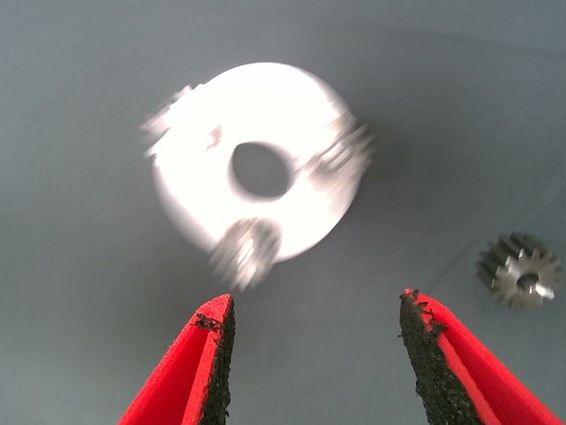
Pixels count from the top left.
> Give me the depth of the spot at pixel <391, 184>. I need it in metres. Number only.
0.252
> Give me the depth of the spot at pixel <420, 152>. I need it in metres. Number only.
0.243
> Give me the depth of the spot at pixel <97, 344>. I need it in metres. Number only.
0.315
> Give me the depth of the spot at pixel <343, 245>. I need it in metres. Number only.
0.270
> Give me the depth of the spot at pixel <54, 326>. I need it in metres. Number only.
0.310
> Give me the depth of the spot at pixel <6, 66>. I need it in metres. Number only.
0.225
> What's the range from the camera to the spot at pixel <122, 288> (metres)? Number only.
0.290
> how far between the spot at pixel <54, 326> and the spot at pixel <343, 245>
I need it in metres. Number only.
0.251
